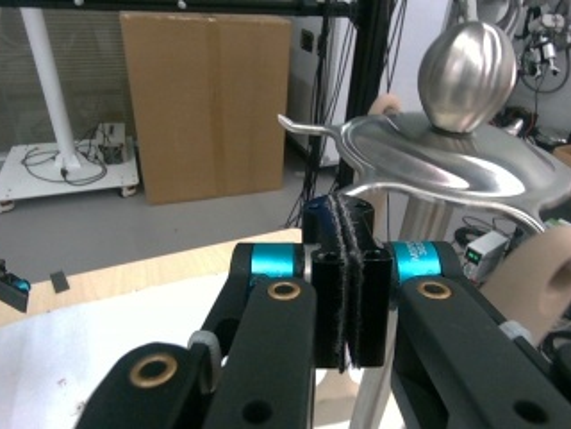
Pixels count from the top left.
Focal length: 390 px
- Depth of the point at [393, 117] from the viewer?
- 16 cm
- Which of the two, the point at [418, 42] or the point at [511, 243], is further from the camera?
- the point at [418, 42]
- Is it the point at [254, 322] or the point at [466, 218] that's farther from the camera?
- the point at [466, 218]
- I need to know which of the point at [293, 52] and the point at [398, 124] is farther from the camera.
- the point at [293, 52]
